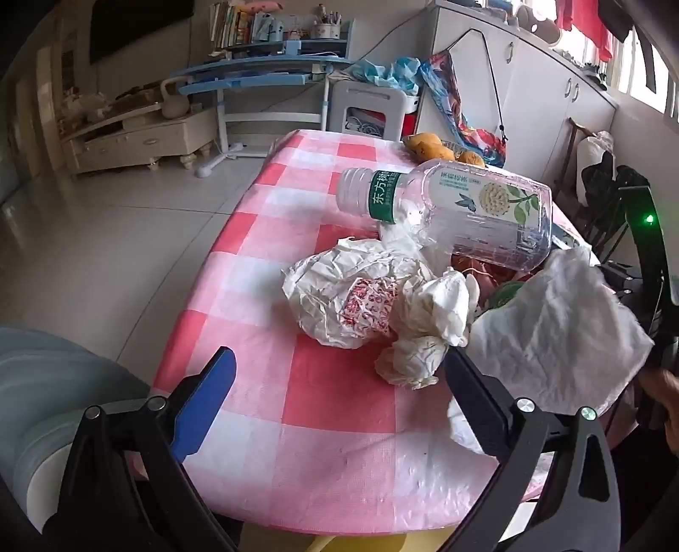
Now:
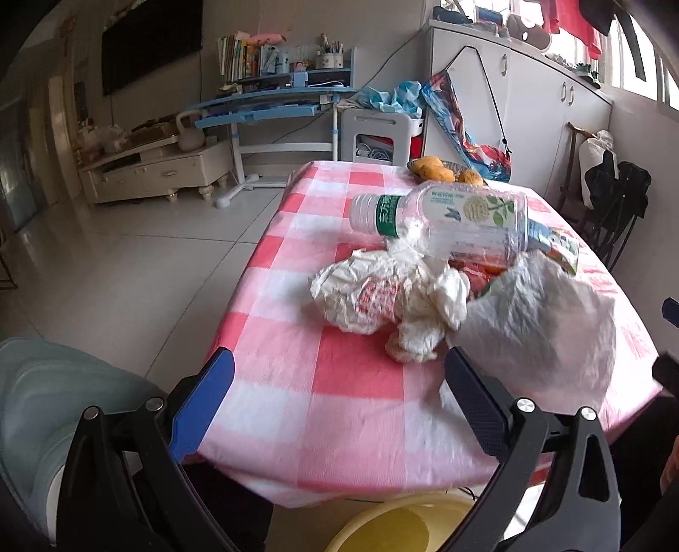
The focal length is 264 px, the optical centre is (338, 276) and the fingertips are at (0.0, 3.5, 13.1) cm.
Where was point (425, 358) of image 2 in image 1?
[424, 384]
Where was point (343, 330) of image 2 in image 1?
[323, 344]
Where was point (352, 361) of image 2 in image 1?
[332, 382]
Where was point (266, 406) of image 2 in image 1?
[228, 436]
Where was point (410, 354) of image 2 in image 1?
[406, 378]
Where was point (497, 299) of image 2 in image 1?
[521, 312]
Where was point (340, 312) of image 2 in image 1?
[319, 322]
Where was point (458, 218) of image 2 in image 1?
[472, 207]
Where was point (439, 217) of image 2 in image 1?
[448, 204]
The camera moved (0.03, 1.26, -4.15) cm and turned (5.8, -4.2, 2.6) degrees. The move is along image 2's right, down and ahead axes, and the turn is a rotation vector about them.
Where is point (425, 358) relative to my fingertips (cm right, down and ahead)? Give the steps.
In image 1: (424, 384)
Lens distortion: noticeable, but triangulation still works here
Without the rotation = (424, 384) rotated by (-5.8, 4.2, -2.6) degrees = (457, 415)
Parallax in y = 415 - 358 = 57 px
Pixels from centre = 415 - 276 = 139 px
Depth = (focal length * move down - pixels from centre * move ahead) / parallax = (264 * 1.26 - 139 * (-4.15)) / 57 = (332.64 - (-576.85)) / 57 = 909.49 / 57 = 16.0 cm
Right of the camera ≈ 5.7 cm
Down from the camera ≈ 5.4 cm
From the fingertips = (right, down, depth) - fingertips = (5.7, 5.4, 16.0) - (0.0, 3.5, 13.1) = (5.7, 1.9, 2.9) cm
Between the fingers? no
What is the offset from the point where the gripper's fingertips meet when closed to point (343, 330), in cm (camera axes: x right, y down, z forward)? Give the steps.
In image 1: (323, 344)
Lens distortion: small
Without the rotation = (323, 344) rotated by (-5.8, 4.2, -2.6) degrees = (346, 373)
Parallax in y = 373 - 330 = 43 px
Pixels from centre = 373 - 276 = 97 px
Depth = (focal length * move down - pixels from centre * move ahead) / parallax = (264 * 1.26 - 97 * (-4.15)) / 43 = (332.64 - (-402.55)) / 43 = 735.19 / 43 = 17.1 cm
Right of the camera = (x - centre x) * depth / focal length = (343 - 338) * 17.1 / 264 = 0.3 cm
Down from the camera = (y - centre y) * depth / focal length = (330 - 276) * 17.1 / 264 = 3.5 cm
From the fingertips = (right, down, depth) - fingertips = (0.3, 3.5, 17.1) - (0.0, 3.5, 13.1) = (0.3, 0.0, 4.0) cm
Between the fingers? no
